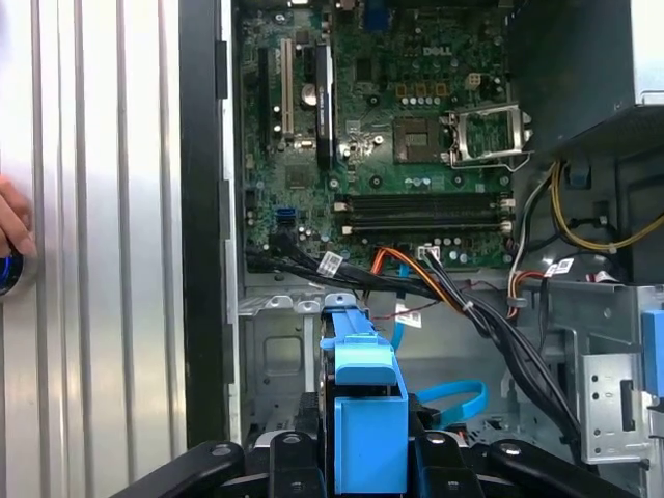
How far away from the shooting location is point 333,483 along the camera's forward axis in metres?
0.12

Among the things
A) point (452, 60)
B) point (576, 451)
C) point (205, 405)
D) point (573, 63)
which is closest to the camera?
point (205, 405)

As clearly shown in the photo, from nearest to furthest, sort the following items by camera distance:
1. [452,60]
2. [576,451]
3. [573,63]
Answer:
[576,451]
[573,63]
[452,60]

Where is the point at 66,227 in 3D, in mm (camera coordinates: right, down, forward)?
(-248, -25, 384)

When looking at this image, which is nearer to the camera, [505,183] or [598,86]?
[598,86]

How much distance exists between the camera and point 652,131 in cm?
28.6

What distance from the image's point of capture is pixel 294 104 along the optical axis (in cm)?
36.9

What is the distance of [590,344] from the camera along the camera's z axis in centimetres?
27.0

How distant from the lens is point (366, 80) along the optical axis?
0.38 meters

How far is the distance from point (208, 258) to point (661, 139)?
339 mm

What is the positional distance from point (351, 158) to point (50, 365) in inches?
13.34

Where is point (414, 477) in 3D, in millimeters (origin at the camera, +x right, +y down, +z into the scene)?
(23, 61, 111)

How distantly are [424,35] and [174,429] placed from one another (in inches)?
17.06

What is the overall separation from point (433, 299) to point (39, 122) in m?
0.40

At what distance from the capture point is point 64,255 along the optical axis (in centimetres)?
38.3

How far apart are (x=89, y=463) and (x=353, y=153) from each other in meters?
0.38

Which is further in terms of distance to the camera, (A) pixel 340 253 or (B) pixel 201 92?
(A) pixel 340 253

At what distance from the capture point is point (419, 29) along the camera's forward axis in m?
0.37

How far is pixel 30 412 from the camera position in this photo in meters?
0.38

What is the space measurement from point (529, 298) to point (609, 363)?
0.12 m

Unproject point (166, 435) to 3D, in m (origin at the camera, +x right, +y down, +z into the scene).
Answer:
(-0.152, 0.169, 0.381)

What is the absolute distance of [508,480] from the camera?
107 mm

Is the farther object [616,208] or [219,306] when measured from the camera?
[616,208]
